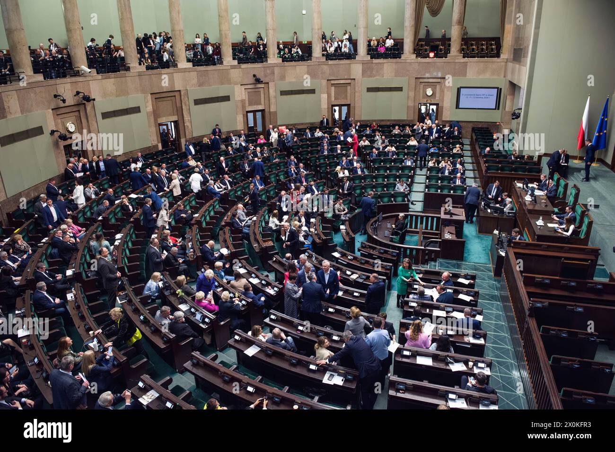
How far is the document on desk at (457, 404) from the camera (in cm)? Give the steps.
Endpoints: (447, 405), (467, 405)
Physical size ≈ 25.3 cm
Size in pixels = 467 − 447 = 20 px
Focal length ≈ 450 px
Distance = focal length × physical size ÷ size in pixels = 450 × 25.3 ÷ 20 = 569.2 cm
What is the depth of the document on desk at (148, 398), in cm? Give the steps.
Endpoints: (141, 403), (156, 391)
Physical size ≈ 23.9 cm
Size in pixels = √((156 − 141)² + (403 − 391)²) = 19 px
Distance = focal length × physical size ÷ size in pixels = 450 × 23.9 ÷ 19 = 566.1 cm
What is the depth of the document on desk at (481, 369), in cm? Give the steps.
Endpoints: (473, 367), (490, 370)
Physical size ≈ 25.4 cm
Size in pixels = √((490 − 473)² + (370 − 367)²) = 17 px
Distance = focal length × physical size ÷ size in pixels = 450 × 25.4 ÷ 17 = 672.4 cm
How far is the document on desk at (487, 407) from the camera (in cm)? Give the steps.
Endpoints: (478, 406), (498, 406)
Physical size ≈ 25.0 cm
Size in pixels = 498 − 478 = 20 px
Distance = focal length × physical size ÷ size in pixels = 450 × 25.0 ÷ 20 = 562.5 cm
